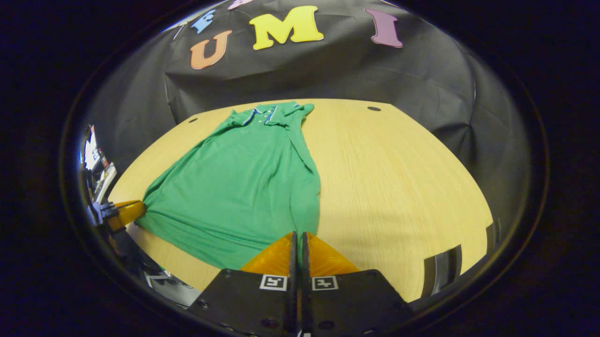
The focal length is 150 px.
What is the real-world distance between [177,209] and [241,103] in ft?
2.392

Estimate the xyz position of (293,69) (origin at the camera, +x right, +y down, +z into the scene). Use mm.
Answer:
(-35, -533, 529)

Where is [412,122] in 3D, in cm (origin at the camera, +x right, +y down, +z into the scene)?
(38.6, -19.6, 38.4)

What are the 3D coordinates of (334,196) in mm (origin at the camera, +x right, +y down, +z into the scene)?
(44, 36, 192)

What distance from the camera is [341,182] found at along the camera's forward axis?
21.0 centimetres

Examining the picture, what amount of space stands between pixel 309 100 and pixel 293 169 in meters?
0.489

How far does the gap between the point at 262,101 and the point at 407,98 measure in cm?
71.5

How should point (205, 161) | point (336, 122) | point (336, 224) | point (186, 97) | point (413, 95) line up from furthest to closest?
1. point (186, 97)
2. point (413, 95)
3. point (336, 122)
4. point (205, 161)
5. point (336, 224)

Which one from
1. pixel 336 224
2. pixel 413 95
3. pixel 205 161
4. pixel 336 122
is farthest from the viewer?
pixel 413 95

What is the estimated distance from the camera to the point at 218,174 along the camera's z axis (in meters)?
0.234

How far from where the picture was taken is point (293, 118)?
1.285 feet

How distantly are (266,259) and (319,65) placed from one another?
740 mm

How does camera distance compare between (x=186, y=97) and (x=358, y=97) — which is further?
(x=186, y=97)

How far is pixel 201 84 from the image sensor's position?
1.927ft

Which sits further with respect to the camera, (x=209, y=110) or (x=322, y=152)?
(x=209, y=110)

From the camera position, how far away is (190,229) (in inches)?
5.96

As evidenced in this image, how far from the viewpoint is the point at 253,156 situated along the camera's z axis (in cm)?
26.9

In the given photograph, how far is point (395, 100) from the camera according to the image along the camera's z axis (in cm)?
52.7

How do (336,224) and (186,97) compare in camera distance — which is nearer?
(336,224)

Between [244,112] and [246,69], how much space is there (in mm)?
344

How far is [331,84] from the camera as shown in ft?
1.844

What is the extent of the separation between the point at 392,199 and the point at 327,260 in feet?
0.459

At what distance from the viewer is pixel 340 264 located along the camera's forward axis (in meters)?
0.083
